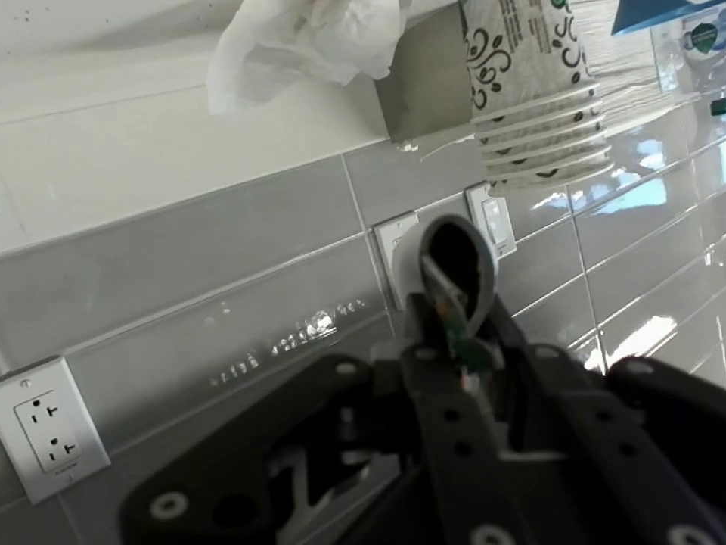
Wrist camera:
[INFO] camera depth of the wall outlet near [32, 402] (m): 0.49
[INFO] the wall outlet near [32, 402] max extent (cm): 12
